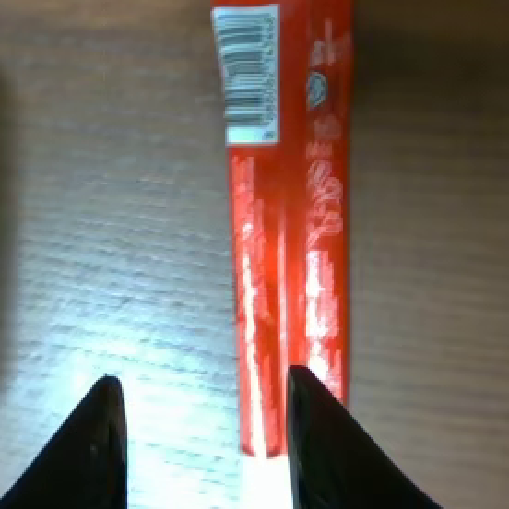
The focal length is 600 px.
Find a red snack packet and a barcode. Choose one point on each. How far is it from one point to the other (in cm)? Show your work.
Red snack packet: at (283, 6), depth ≈ 14.3 cm
Barcode: at (242, 23), depth ≈ 14.5 cm
Difference in the image plane ≈ 1.0 cm
Depth difference = 14.5 − 14.3 = 0.2 cm
Total distance = √(difference in the image plane² + depth difference²) = √(1.0² + 0.2²) = 1.0 cm
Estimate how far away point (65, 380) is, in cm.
17.2
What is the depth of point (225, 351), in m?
0.17
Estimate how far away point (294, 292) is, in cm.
15.3
